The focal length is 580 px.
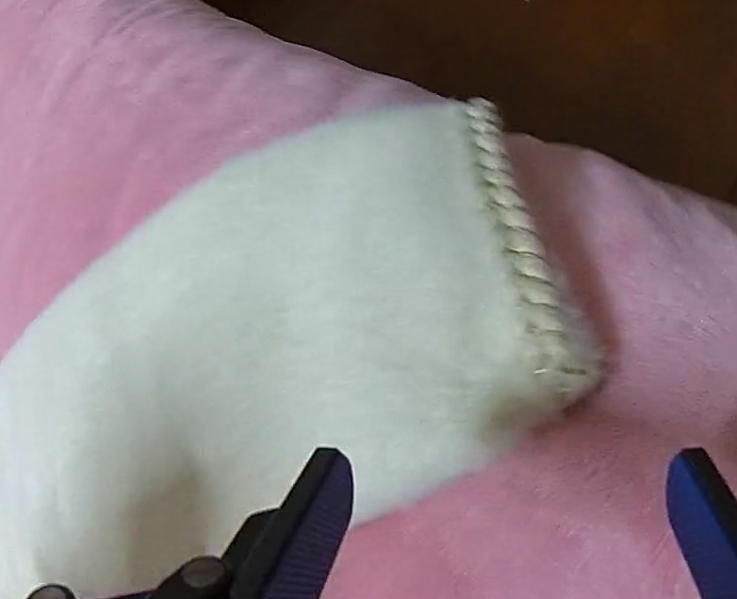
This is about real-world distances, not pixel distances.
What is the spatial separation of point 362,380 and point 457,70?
0.758 meters

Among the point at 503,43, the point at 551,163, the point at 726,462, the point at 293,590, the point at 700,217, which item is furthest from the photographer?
the point at 503,43

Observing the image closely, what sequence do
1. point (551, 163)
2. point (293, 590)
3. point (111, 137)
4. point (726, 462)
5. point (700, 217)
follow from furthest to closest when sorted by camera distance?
point (111, 137) > point (551, 163) > point (700, 217) > point (726, 462) > point (293, 590)

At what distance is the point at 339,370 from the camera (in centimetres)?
18.9

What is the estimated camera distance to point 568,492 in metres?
0.143

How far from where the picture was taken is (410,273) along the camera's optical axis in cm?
18.1

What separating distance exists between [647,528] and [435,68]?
0.836 metres

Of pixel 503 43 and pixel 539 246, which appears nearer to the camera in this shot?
pixel 539 246

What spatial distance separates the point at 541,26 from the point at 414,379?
0.765 m

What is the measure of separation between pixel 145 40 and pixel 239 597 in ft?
1.144

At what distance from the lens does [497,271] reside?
167 millimetres

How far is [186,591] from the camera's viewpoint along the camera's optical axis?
0.075 meters

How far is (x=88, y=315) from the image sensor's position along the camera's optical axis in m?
0.287

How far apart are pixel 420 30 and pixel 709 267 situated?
2.779 feet

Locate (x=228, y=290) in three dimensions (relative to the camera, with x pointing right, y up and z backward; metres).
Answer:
(-0.056, 0.004, -0.226)

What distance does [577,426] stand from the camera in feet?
0.482

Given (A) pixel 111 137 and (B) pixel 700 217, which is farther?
(A) pixel 111 137

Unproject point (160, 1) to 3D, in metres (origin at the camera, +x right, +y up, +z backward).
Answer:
(-0.162, 0.209, -0.356)

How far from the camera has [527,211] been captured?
17.0 cm

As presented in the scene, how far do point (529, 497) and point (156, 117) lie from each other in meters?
0.267

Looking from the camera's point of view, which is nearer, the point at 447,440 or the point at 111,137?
the point at 447,440

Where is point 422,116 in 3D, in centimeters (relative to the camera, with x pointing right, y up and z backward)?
(1.8, 6.7, -20.4)

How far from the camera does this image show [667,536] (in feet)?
0.407
